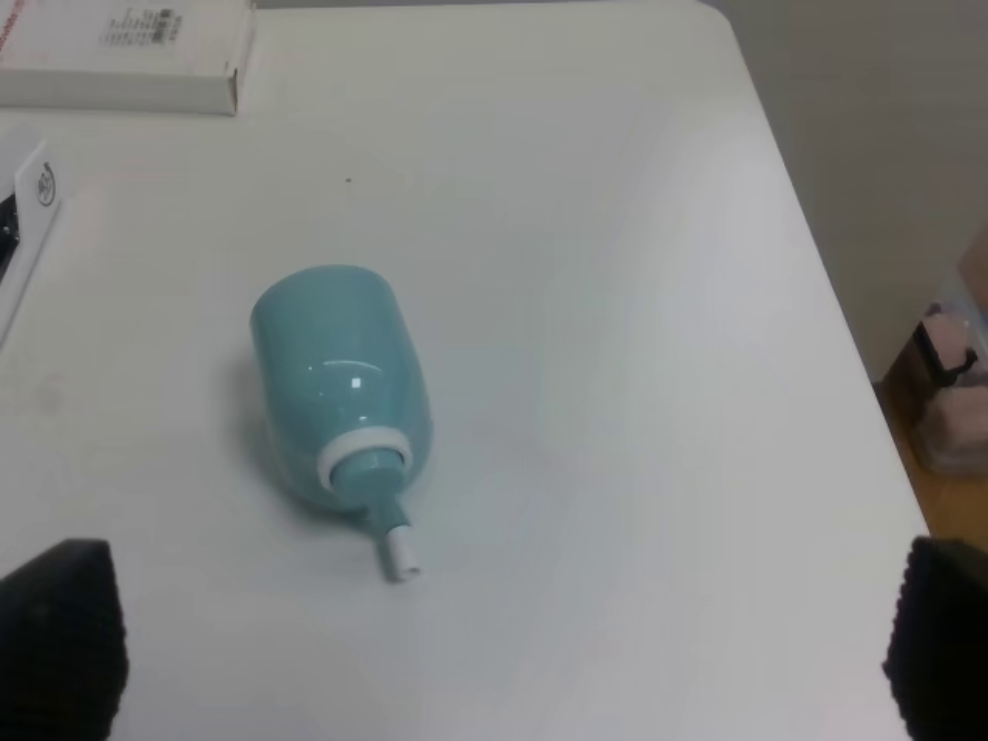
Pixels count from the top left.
<question>If the wrist rolled 180 degrees so the camera is upside down, would the sharpener show up to the right or left of the stapler?</question>
<answer>left</answer>
<question>If a detector's box slid from the sharpener onto the stapler by mistake, did it slide left or right?</question>
<answer>left</answer>
